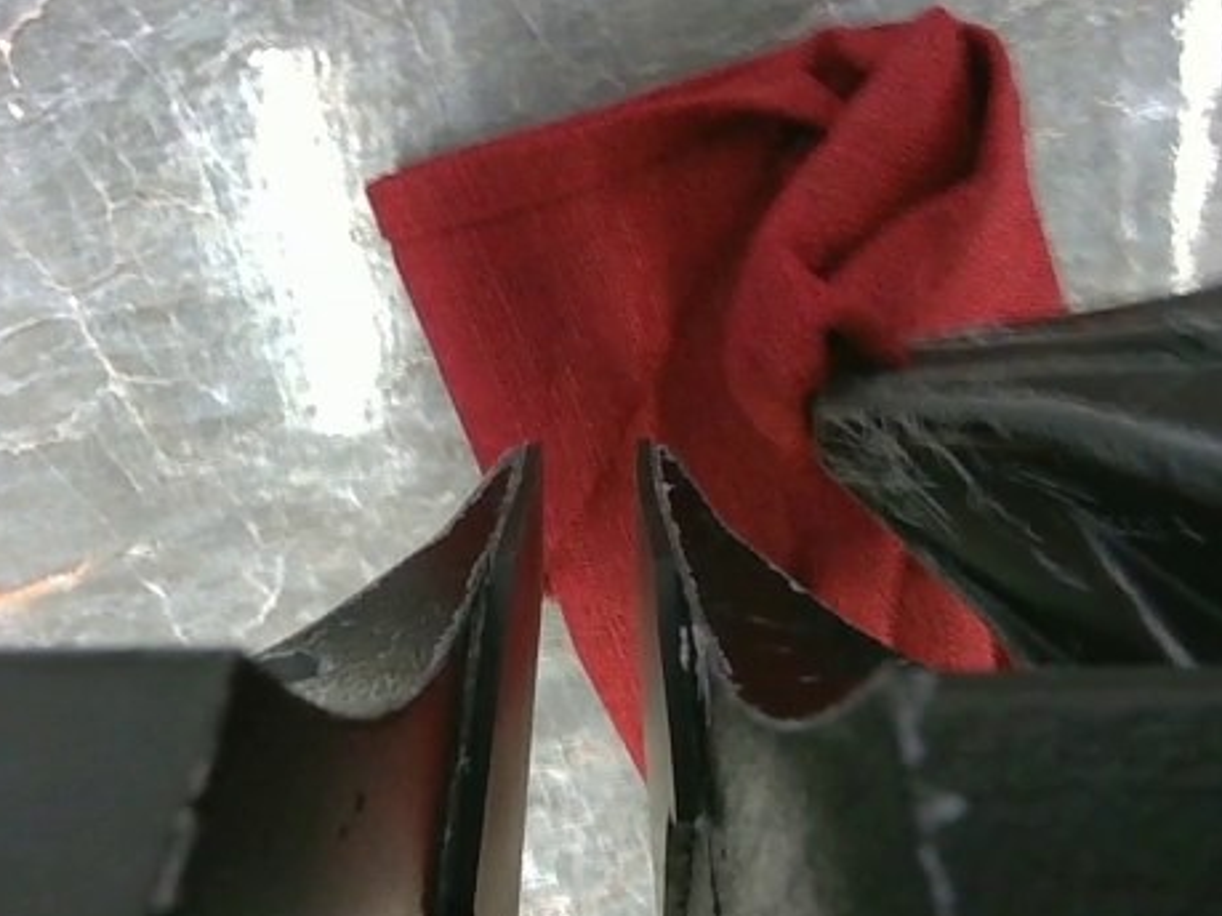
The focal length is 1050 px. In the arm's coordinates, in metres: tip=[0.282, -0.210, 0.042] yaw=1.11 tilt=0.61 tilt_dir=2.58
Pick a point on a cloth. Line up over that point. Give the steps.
Cloth: at (640, 270)
Where the gripper would land: (578, 415)
Gap right in the image ≈ 0.010 m
Gap up in the image ≈ 0.025 m
Image right, in the arm's axes = (cos(yaw), sin(yaw)) = (cos(1.11), sin(1.11)) = (0.445, 0.896)
Image up, in the arm's axes = (-sin(yaw), cos(yaw)) = (-0.896, 0.445)
Move = gap right × image right + gap up × image up = 0.010 × (0.445, 0.896) + 0.025 × (-0.896, 0.445) = (-0.018, 0.020) m
Target = tip + move = (0.282, -0.210) + (-0.018, 0.020) = (0.264, -0.190) m
Distance to move = √((-0.018)² + 0.020²) = 0.027 m
Lined up before moving (within 0.02 m)? 0.027 ≥ 0.02, so no
